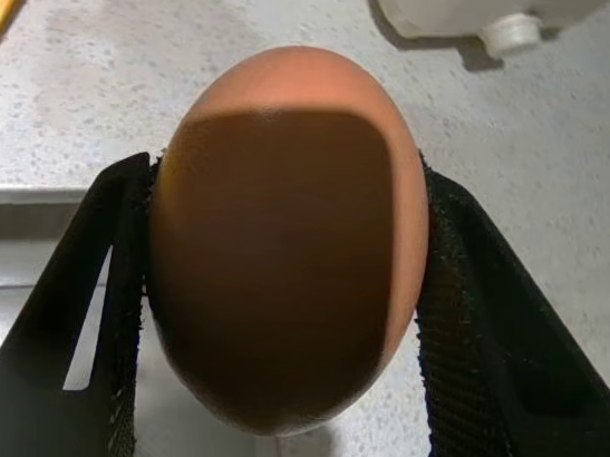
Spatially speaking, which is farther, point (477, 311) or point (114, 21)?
point (114, 21)

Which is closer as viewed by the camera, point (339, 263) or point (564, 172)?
point (339, 263)

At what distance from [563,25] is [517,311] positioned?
37.8 cm

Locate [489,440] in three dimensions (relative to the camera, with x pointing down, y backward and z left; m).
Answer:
(0.025, -0.088, -0.021)

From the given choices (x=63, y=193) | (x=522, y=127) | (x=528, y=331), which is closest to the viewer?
(x=528, y=331)

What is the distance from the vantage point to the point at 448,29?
0.398m

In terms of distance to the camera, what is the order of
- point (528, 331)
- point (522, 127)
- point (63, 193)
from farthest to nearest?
point (522, 127) > point (63, 193) > point (528, 331)

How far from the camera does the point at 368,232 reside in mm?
107

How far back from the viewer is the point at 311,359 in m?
0.109

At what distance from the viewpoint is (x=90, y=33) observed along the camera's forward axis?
1.151ft

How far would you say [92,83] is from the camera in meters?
0.347

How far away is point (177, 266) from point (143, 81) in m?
0.267

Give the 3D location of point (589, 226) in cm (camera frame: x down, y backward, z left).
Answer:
(-0.1, -44.7, -16.5)

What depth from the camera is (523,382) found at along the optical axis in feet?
0.301

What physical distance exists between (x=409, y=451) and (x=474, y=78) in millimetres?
214

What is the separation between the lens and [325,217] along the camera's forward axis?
104 mm

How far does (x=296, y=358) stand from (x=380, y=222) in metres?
0.024

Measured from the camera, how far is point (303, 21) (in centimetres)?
39.8

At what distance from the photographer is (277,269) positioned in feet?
0.342

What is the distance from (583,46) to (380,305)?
0.410 meters

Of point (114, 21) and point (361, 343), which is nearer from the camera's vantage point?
point (361, 343)

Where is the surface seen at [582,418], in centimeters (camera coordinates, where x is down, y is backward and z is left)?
(2.2, -8.6, -3.1)

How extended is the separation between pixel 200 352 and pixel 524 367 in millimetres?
47
